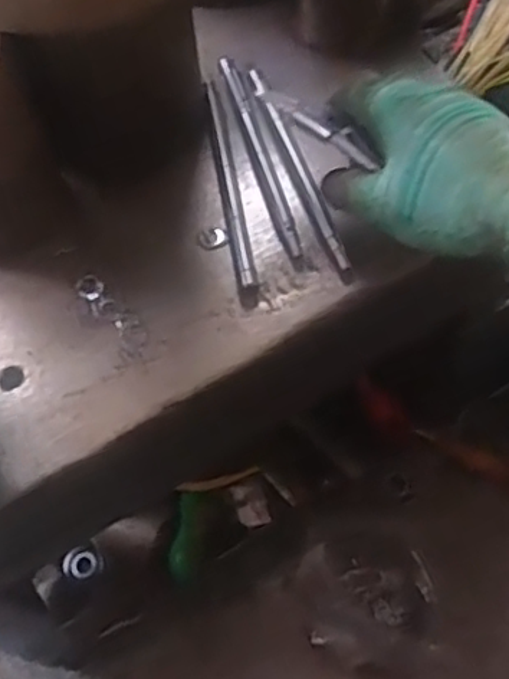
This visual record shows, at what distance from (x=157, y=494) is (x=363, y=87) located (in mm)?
511

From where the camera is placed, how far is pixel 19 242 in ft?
1.568

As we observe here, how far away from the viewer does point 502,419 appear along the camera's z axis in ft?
2.964

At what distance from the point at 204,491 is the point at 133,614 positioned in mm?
135

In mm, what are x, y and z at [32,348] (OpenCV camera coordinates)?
(-128, 5, 468)

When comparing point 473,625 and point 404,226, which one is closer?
point 404,226

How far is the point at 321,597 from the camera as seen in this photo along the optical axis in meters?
0.751

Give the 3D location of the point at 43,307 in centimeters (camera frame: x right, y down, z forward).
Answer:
(-12.4, -1.9, 47.6)

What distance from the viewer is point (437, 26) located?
0.702m

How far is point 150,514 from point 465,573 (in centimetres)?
31.2

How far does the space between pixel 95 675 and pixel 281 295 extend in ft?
1.672

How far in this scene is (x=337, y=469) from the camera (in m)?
0.827

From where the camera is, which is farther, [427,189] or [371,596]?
[371,596]

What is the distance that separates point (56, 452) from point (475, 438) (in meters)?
0.593

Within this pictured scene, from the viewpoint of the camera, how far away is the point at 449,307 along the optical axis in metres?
0.893

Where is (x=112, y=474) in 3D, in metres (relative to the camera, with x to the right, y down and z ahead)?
(-0.142, 0.134, 0.829)

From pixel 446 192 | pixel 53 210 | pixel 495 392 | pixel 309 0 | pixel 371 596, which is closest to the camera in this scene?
pixel 446 192

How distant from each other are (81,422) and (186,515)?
396mm

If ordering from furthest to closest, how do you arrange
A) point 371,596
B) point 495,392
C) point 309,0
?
1. point 495,392
2. point 371,596
3. point 309,0

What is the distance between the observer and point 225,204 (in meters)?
0.494

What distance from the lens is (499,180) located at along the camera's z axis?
1.259 feet

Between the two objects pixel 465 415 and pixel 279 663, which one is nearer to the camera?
pixel 279 663

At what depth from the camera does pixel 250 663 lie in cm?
79.3
